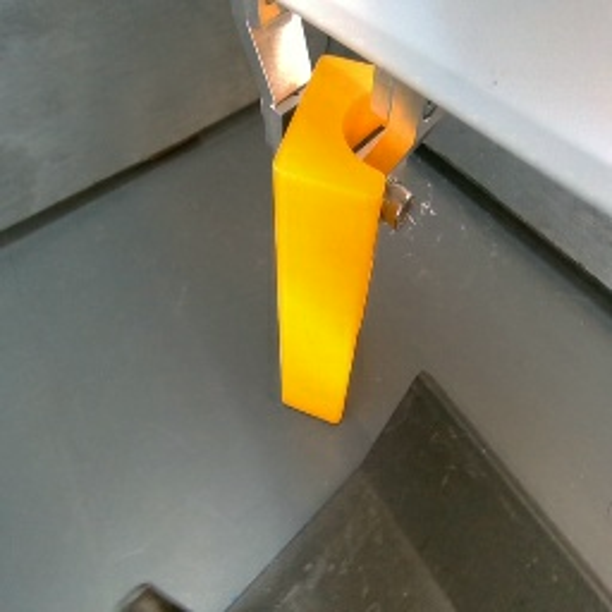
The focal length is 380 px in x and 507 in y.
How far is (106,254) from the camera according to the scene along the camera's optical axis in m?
0.224

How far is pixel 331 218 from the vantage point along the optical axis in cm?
10.8

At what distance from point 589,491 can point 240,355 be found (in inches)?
6.31

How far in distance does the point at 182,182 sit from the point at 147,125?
3.7 cm

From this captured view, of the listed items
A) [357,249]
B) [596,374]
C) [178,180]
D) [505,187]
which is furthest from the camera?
[178,180]

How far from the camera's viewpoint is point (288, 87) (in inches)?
5.41

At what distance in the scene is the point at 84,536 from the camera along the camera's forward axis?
5.93 inches

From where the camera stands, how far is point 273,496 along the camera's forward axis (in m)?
0.157

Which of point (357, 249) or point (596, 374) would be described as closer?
point (357, 249)

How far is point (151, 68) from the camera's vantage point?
0.251 metres

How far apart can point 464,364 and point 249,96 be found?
0.208 meters

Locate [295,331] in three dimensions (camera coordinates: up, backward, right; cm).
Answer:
(-0.6, -14.3, -0.1)

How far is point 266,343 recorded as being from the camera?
19.3 centimetres

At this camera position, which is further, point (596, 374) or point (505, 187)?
point (505, 187)

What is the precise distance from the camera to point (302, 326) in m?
0.140

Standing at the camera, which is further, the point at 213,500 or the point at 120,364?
the point at 120,364

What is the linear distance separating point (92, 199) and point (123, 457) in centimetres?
14.4

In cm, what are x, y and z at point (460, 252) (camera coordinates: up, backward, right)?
(2.5, -22.0, 9.5)

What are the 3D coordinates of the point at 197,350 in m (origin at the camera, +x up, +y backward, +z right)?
(-0.016, -0.191, -0.052)

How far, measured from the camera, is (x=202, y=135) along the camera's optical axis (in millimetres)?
271

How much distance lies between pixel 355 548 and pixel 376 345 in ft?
0.249

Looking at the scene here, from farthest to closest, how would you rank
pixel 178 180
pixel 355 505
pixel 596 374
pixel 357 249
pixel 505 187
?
1. pixel 178 180
2. pixel 505 187
3. pixel 596 374
4. pixel 355 505
5. pixel 357 249

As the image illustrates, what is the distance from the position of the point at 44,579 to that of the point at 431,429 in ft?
0.506
